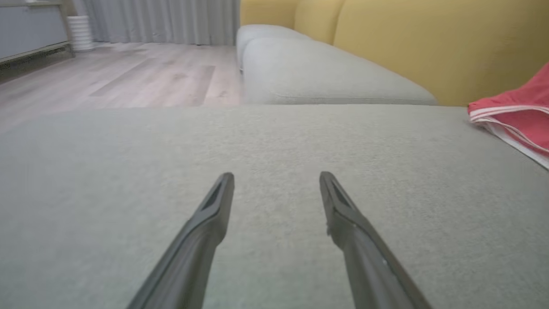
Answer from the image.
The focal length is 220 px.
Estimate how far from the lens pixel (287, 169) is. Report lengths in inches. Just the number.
8.9
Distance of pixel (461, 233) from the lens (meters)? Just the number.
0.172
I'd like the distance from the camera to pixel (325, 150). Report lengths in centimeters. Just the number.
25.7
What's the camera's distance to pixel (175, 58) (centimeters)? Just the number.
238.0
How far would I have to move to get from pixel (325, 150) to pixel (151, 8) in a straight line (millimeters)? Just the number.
3829
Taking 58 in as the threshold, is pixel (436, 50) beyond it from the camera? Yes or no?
No
